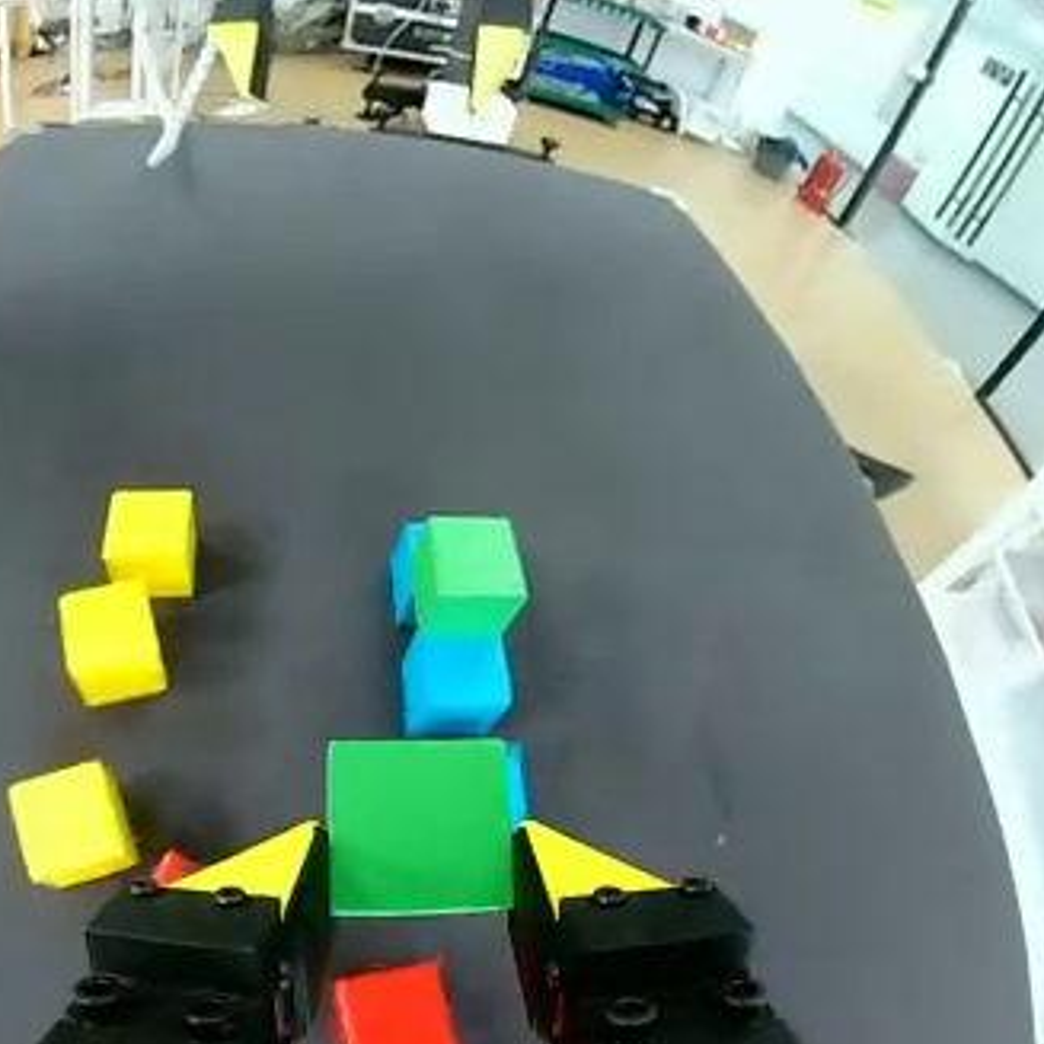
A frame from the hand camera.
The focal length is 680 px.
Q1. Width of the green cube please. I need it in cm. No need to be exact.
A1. about 3cm

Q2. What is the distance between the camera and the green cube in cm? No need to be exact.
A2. about 11cm

